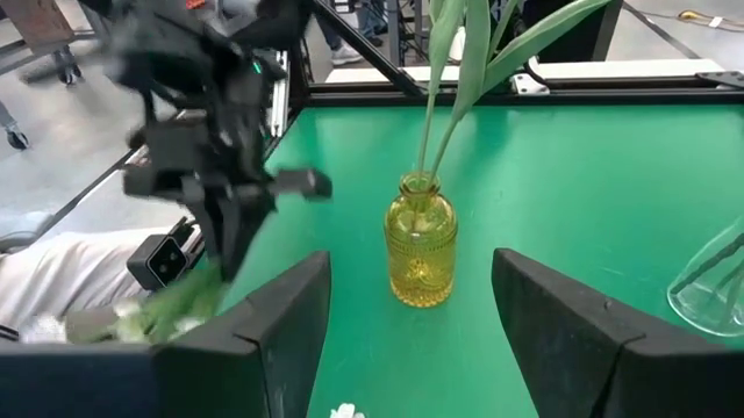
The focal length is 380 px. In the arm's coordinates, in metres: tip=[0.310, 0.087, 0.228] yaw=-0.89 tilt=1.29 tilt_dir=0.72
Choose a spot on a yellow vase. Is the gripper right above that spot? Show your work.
Yellow vase: pixel (421, 256)
Going straight down, the gripper lands: below the image
Error right in the image ≈ 0.016 m
Error up in the image ≈ 0.156 m
Image right, in the arm's axes = (cos(yaw), sin(yaw)) = (cos(-0.89), sin(-0.89)) = (0.629, -0.777)
Image up, in the arm's axes = (-sin(yaw), cos(yaw)) = (0.777, 0.629)
Move = error right × image right + error up × image up = 0.016 × (0.629, -0.777) + 0.156 × (0.777, 0.629) = (0.131, 0.086) m
Goal = tip + move = (0.310, 0.087) + (0.131, 0.086) = (0.441, 0.173) m
Distance to move = √(0.131² + 0.086²) = 0.157 m
Lined up (within 0.02 m)? 0.157 ≥ 0.02, so no
